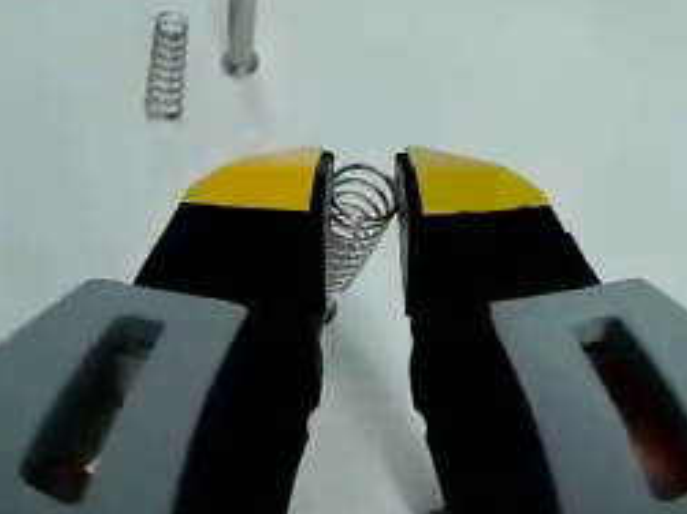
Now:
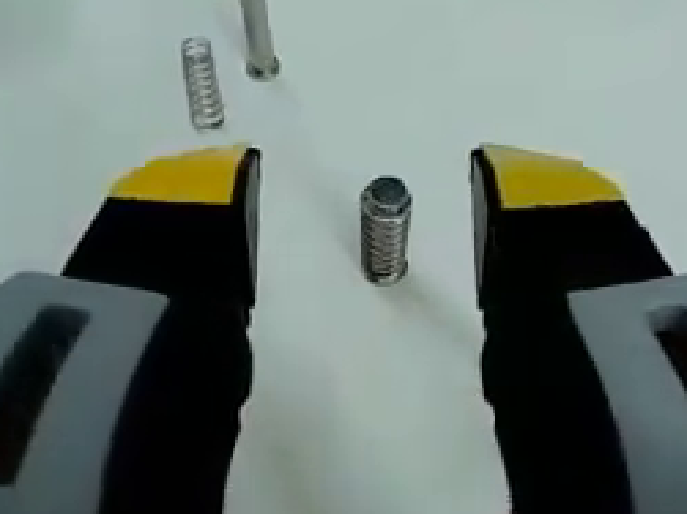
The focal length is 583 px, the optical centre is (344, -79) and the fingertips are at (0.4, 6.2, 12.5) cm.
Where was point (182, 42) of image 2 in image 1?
[158, 14]
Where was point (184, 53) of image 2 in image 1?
[158, 27]
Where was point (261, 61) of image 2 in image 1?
[238, 56]
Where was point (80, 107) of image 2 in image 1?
[32, 59]
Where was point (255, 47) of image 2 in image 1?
[235, 41]
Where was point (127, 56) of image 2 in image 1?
[99, 7]
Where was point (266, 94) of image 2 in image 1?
[237, 92]
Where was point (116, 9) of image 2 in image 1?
out of view
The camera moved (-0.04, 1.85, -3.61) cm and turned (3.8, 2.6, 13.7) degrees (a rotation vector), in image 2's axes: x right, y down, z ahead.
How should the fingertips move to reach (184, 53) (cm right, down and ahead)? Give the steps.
Match in image 1: (158, 27)
Lens distortion: small
Corrected for the turn = (158, 27) rotated by (-3.8, -2.6, -13.7) degrees = (161, 115)
Disparity in y = 115 - 53 = 62 px
Pixels from centre = 115 - (-79) = 194 px
Depth = (focal length * move down - pixels from centre * move ahead) / disparity = (583 * 1.85 - 194 * (-3.61)) / 62 = (1078.55 - (-700.34)) / 62 = 1778.89 / 62 = 28.7 cm
Right of the camera ~ -8.3 cm
Down from the camera ~ 6.8 cm
From the fingertips = (right, down, depth) - fingertips = (-8.3, 6.8, 28.7) - (0.4, 6.2, 12.5) = (-8.7, 0.6, 16.2) cm
Between the fingers? no
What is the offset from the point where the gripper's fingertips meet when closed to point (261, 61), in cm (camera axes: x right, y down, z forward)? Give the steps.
Match in image 1: (238, 56)
Lens distortion: small
Corrected for the turn = (238, 56) rotated by (-3.8, -2.6, -13.7) degrees = (249, 124)
Disparity in y = 124 - 61 = 63 px
Pixels from centre = 124 - (-79) = 203 px
Depth = (focal length * move down - pixels from centre * move ahead) / disparity = (583 * 1.85 - 203 * (-3.61)) / 63 = (1078.55 - (-732.83)) / 63 = 1811.38 / 63 = 28.8 cm
Right of the camera ~ -4.2 cm
Down from the camera ~ 7.1 cm
From the fingertips = (right, down, depth) - fingertips = (-4.2, 7.1, 28.8) - (0.4, 6.2, 12.5) = (-4.6, 0.9, 16.3) cm
Between the fingers? no
